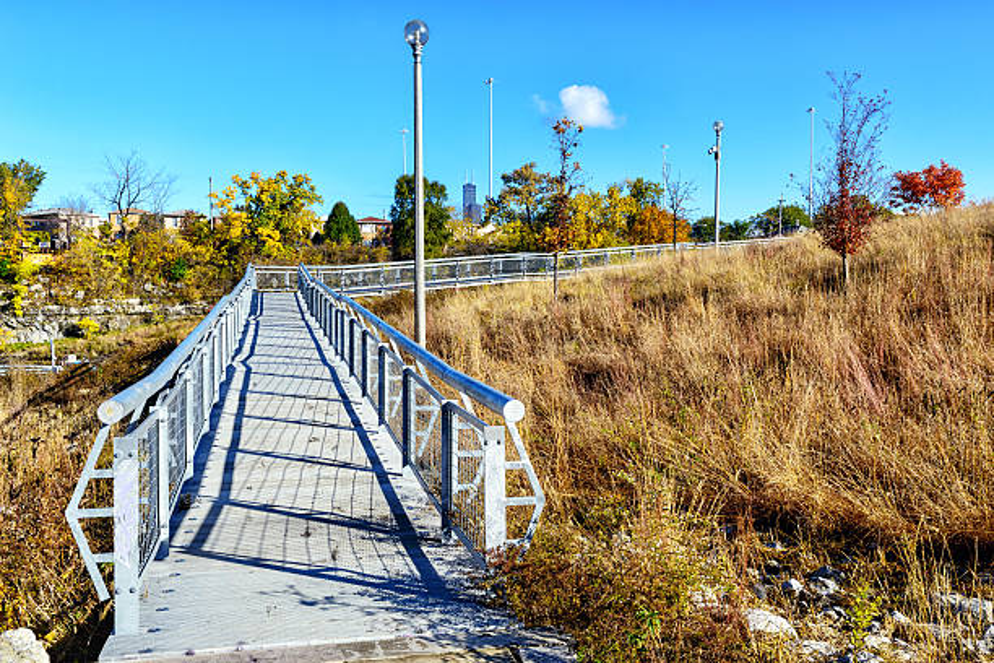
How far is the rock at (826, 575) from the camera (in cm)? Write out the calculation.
Opposite edges: (809, 573), (844, 577)
Actual size ≈ 22.7 cm
Apparent size = √((844 - 809)² + (577 - 573)²) = 35 px
Focal length ≈ 710 px
Distance from the camera = focal length × actual size / apparent size = 710 × 22.7 / 35 = 460.5 cm
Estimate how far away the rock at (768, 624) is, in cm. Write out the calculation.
Opposite edges: (746, 619), (794, 629)
Actual size ≈ 24.7 cm
Apparent size = √((794 - 746)² + (629 - 619)²) = 49 px
Distance from the camera = focal length × actual size / apparent size = 710 × 24.7 / 49 = 357.9 cm
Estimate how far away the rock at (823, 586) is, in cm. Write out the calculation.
Opposite edges: (808, 583), (839, 590)
Actual size ≈ 19.5 cm
Apparent size = √((839 - 808)² + (590 - 583)²) = 32 px
Distance from the camera = focal length × actual size / apparent size = 710 × 19.5 / 32 = 432.7 cm
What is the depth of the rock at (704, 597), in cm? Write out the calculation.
Opposite edges: (689, 597), (719, 597)
Actual size ≈ 14.6 cm
Apparent size = 719 - 689 = 30 px
Distance from the camera = focal length × actual size / apparent size = 710 × 14.6 / 30 = 345.5 cm
